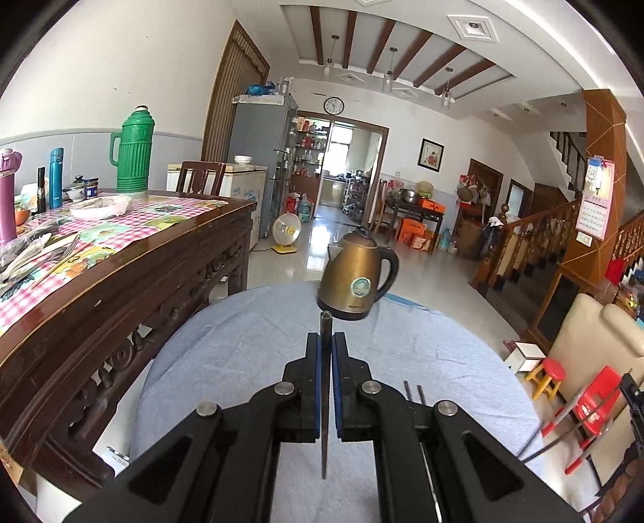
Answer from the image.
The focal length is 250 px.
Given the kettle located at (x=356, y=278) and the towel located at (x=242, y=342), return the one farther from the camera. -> kettle
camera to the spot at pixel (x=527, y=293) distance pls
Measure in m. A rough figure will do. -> 2.26
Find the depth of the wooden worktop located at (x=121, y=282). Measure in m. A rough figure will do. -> 0.28
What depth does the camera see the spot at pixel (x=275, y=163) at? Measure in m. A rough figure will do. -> 2.66
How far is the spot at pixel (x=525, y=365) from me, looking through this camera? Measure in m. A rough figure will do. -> 1.27
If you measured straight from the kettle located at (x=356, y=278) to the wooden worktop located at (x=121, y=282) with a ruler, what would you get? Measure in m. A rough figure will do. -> 0.51
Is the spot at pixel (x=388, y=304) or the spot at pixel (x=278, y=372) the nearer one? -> spot at pixel (x=278, y=372)
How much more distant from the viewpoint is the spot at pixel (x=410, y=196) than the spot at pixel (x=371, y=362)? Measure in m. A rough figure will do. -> 3.22
